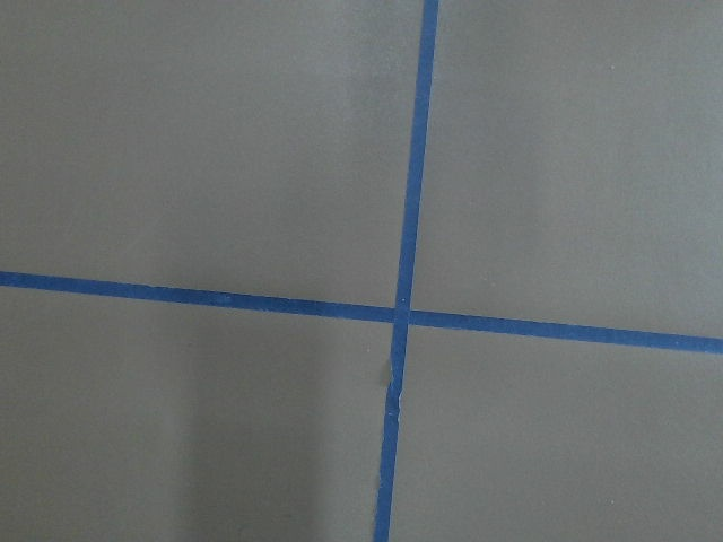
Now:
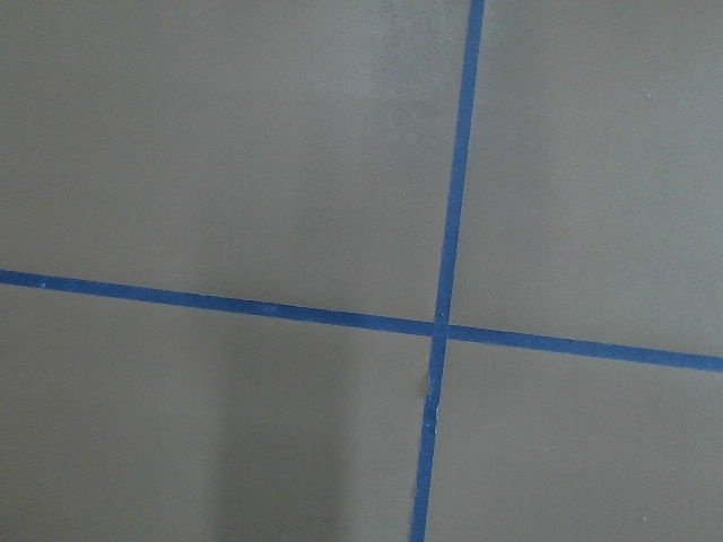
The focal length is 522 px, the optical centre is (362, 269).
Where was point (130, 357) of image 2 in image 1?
[79, 353]
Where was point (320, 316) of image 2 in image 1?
[277, 305]
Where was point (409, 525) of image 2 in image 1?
[374, 516]
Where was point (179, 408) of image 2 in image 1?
[132, 404]
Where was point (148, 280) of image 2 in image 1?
[95, 272]
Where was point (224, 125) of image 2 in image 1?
[170, 106]
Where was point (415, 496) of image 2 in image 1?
[379, 486]
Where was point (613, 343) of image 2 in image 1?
[579, 325]
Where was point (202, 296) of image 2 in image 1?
[153, 287]
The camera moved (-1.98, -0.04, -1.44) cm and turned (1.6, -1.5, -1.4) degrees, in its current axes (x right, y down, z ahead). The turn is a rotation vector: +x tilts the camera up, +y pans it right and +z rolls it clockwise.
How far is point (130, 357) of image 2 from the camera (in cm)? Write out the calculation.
In image 1: (79, 353)
Lens distortion: small
With the camera's turn undone = (79, 353) rotated by (-1.6, 1.5, 1.4) degrees = (93, 360)
Disparity in x = 93 - 130 = -37 px
Pixels from centre = 93 - 362 = -269 px
Depth = (focal length * move right - pixels from centre * move ahead) / disparity = (522 * (-1.98) - (-269) * (-1.44)) / (-37) = (-1033.56 - 387.36) / (-37) = -1420.92 / (-37) = 38.4 cm
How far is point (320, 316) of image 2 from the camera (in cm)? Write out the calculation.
In image 1: (277, 305)
Lens distortion: small
With the camera's turn undone = (277, 305) rotated by (-1.6, 1.5, 1.4) degrees = (290, 318)
Disparity in x = 290 - 320 = -30 px
Pixels from centre = 290 - 362 = -72 px
Depth = (focal length * move right - pixels from centre * move ahead) / disparity = (522 * (-1.98) - (-72) * (-1.44)) / (-30) = (-1033.56 - 103.68) / (-30) = -1137.24 / (-30) = 37.9 cm
